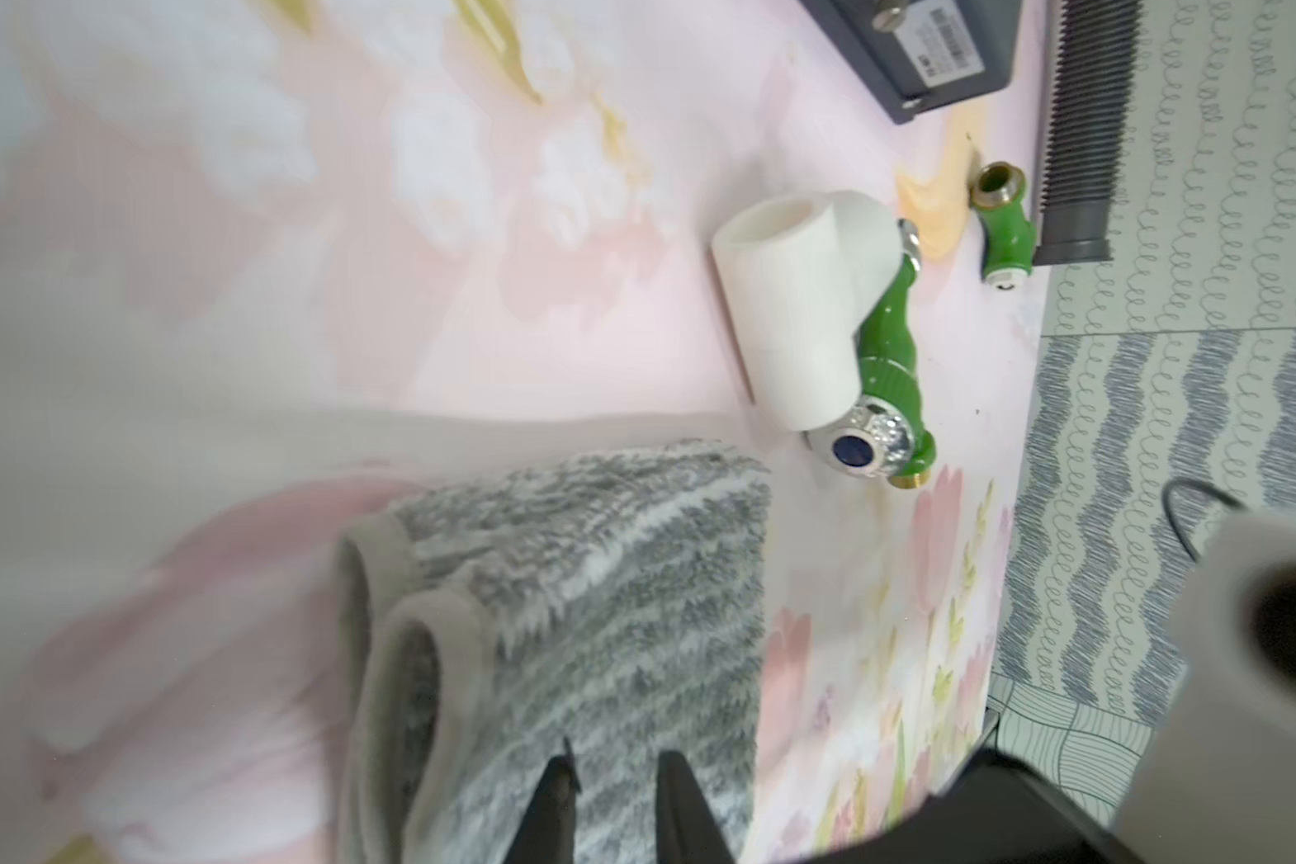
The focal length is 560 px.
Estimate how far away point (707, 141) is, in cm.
16.7
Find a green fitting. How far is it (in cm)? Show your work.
Location: (999, 185)
Edge pixels: (994, 163), (1014, 287)
Apparent size = √((1014 − 994)² + (287 − 163)²) = 126 px
True size ≈ 7.7 cm
Distance = focal length × true size / apparent size = 560 × 7.7 / 126 = 34.2 cm
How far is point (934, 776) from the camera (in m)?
0.454
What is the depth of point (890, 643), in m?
0.338
